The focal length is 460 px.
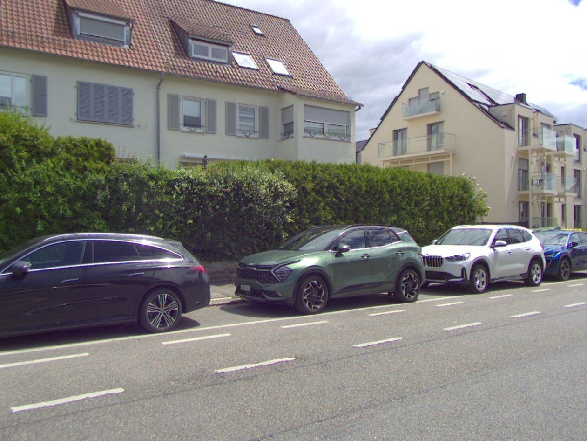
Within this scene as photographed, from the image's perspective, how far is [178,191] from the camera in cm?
1085

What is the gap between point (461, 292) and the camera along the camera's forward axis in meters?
11.2

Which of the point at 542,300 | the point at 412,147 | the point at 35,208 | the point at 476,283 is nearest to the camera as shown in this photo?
the point at 35,208

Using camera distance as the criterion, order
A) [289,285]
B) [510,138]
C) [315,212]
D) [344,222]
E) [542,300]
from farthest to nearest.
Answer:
[510,138] > [344,222] > [315,212] > [542,300] > [289,285]

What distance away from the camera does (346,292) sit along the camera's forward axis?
941 centimetres

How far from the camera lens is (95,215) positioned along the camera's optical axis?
31.8ft

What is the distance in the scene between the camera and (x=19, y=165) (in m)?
8.86

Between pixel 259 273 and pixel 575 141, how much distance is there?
41.0 m

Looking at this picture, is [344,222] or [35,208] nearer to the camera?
[35,208]

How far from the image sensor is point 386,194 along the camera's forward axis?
1562 centimetres

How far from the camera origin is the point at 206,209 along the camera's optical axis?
11144 millimetres

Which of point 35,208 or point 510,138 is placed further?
point 510,138

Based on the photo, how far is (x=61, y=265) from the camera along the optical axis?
7271mm

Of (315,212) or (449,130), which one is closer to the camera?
(315,212)

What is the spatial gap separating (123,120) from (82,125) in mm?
1646

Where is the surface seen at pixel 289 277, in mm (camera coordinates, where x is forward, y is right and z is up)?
(8248, -92, -976)

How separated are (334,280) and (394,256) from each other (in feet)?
5.76

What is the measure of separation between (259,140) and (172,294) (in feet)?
52.7

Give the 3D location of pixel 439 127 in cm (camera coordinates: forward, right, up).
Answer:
(3383, 1011, 628)

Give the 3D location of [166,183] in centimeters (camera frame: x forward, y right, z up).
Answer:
(1074, -306, 85)

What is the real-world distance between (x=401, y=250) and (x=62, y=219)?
7.32m

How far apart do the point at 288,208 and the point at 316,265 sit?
4.41m

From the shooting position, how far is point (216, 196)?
11348 millimetres
